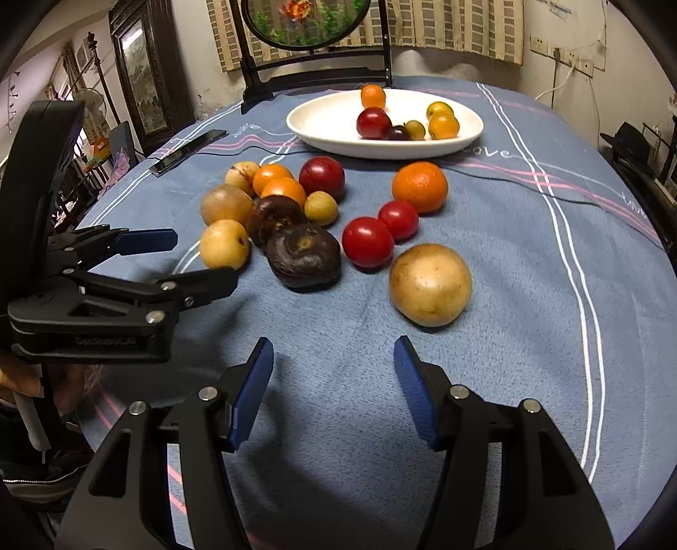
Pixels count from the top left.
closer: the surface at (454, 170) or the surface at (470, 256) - The surface at (470, 256)
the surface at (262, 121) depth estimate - 40.7 cm
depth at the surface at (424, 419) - 7.2 cm
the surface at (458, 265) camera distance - 12.2 cm
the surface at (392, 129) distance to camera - 24.1 cm
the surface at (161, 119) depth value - 118.1 cm
